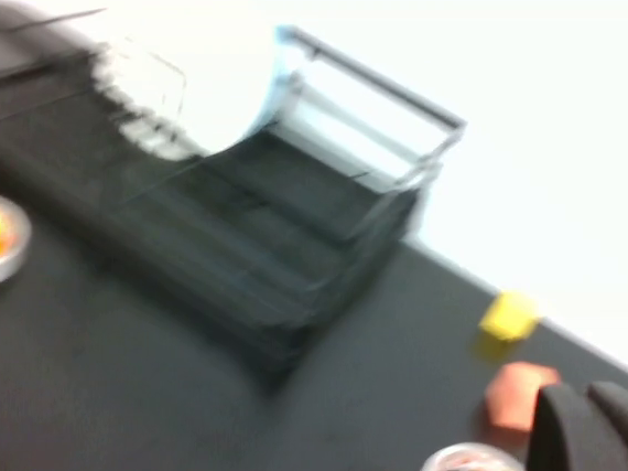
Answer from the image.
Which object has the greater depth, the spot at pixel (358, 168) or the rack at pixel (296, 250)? spot at pixel (358, 168)
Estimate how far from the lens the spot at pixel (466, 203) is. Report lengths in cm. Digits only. 74.8
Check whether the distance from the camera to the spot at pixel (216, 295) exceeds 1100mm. no
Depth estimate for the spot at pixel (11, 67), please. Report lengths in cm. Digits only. 73.7
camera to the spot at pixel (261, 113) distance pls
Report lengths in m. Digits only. 0.672
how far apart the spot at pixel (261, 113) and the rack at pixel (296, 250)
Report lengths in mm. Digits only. 143
